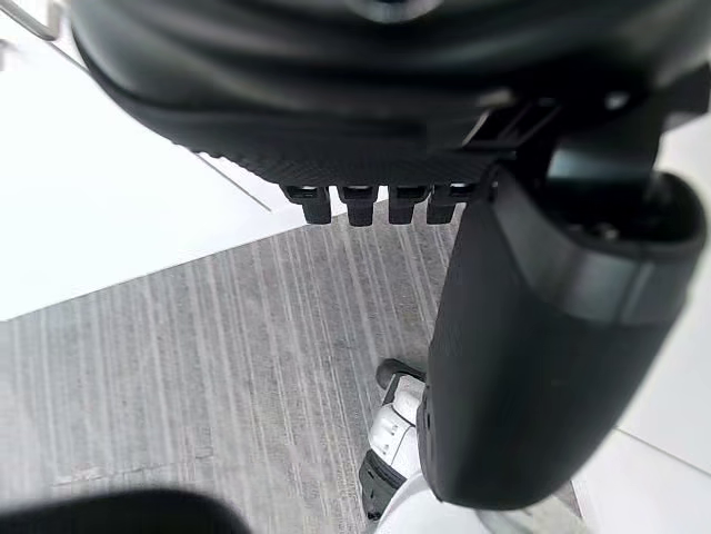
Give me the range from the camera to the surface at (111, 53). Estimated at 1.7 in.
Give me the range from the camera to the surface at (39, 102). Estimated at 11.2 in.
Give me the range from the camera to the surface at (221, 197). Estimated at 19.8 in.
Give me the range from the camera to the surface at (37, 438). Estimated at 28.3 in.
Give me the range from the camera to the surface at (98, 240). Estimated at 22.8 in.
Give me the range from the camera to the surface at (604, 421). Estimated at 2.0 in.
